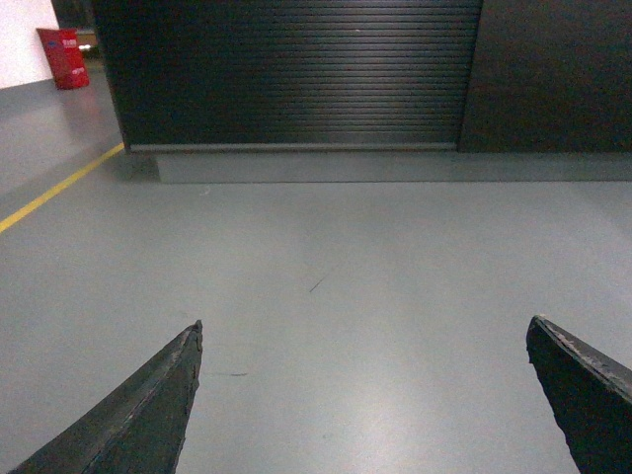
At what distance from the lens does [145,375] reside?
0.262 feet

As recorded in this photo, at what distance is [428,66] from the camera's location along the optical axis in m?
1.416

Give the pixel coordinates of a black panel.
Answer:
[553,74]

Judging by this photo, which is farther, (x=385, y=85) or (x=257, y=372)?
(x=385, y=85)

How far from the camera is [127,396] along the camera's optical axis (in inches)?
2.93

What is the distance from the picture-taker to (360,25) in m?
1.352

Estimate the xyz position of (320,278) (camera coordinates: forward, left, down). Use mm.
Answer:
(1135, 8, 98)

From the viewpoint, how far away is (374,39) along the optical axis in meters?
1.373

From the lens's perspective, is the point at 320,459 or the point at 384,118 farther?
the point at 384,118

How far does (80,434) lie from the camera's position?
0.066 m

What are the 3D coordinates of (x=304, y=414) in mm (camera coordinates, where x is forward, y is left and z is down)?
(748, 35, 321)

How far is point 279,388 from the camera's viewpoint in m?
0.797

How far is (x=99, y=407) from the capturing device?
7.2cm

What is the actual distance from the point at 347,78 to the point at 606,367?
1.502 meters

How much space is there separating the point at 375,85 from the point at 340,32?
0.719 feet

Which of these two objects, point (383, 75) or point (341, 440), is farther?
point (383, 75)

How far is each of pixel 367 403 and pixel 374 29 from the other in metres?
1.207

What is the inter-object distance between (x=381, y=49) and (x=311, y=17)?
26.5 cm
